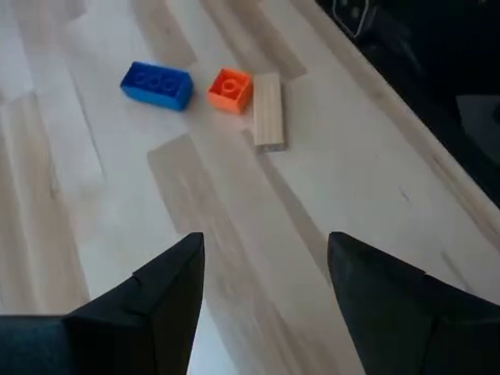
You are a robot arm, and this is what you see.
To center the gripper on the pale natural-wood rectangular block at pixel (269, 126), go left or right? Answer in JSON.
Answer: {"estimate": "right"}
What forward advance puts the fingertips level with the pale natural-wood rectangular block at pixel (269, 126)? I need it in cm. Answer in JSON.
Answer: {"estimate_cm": 20.1}
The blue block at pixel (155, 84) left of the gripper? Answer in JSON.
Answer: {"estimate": true}
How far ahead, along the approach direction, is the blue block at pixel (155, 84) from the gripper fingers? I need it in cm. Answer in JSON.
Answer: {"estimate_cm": 25.0}
